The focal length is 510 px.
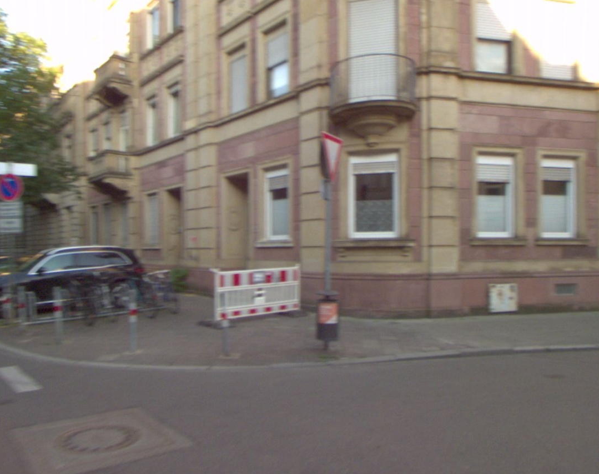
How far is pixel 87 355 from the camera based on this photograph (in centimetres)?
780

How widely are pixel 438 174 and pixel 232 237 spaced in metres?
5.02

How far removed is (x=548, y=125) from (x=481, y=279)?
382 cm

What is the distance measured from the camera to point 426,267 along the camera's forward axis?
1088 cm

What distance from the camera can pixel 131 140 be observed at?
18668 mm

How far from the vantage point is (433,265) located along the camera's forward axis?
427 inches

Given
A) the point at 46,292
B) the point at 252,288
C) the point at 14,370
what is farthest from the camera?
the point at 46,292

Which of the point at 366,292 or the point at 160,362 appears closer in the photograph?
the point at 160,362

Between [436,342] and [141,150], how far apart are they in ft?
44.7

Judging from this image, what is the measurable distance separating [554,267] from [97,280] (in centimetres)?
1016

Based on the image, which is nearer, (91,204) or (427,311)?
(427,311)

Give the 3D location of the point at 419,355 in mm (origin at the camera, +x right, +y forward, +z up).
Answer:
(1833, 8193, -1882)

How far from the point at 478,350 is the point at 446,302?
6.87 feet

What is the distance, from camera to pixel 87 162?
76.4 ft

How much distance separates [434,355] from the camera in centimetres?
833

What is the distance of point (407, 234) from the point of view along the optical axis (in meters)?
10.8

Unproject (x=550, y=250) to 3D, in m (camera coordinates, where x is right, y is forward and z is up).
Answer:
(5.49, 12.01, -0.32)

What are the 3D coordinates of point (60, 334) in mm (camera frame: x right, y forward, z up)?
(-4873, 9639, -1952)

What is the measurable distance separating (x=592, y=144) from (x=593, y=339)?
190 inches

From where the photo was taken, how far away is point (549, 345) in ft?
30.9

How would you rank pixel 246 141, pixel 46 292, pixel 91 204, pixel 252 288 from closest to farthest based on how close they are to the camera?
pixel 252 288, pixel 46 292, pixel 246 141, pixel 91 204

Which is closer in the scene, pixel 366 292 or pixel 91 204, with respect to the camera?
pixel 366 292

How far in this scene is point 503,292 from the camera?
11368 millimetres
